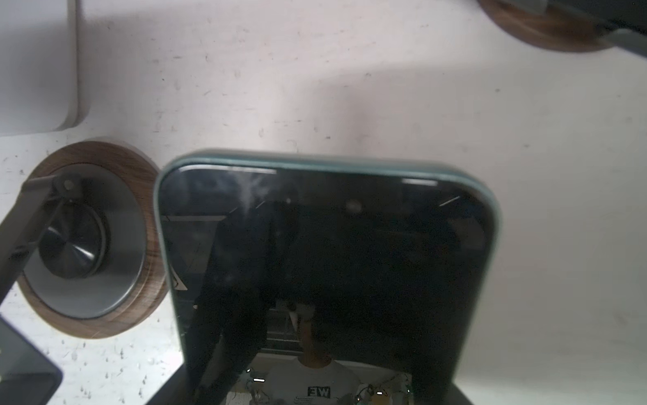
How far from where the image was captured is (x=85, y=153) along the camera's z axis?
0.135 metres

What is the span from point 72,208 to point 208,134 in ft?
0.243

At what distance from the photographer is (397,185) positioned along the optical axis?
0.180 feet

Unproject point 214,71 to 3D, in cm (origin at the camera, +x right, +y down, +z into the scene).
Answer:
(-5.4, -6.1, 13.6)

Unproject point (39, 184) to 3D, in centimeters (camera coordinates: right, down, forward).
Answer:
(-13.1, -0.8, 12.0)

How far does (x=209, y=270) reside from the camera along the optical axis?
6.3 centimetres

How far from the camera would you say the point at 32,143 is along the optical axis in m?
0.143

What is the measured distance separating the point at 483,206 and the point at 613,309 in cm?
11.8

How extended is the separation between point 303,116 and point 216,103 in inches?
1.75

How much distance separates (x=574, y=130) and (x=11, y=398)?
225 mm

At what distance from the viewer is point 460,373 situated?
12.2 centimetres

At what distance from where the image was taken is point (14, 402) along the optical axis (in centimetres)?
8.0

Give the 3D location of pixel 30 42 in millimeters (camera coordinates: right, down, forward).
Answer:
(-153, -78, 139)

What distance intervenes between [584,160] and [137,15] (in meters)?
0.218

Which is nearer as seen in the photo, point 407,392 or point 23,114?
point 407,392

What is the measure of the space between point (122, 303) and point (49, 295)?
0.040 m

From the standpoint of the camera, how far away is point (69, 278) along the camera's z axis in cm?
12.8

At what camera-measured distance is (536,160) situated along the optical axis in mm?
123

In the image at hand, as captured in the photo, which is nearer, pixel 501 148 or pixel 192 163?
pixel 192 163

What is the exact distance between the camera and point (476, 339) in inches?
4.81

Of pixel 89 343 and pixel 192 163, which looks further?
pixel 89 343
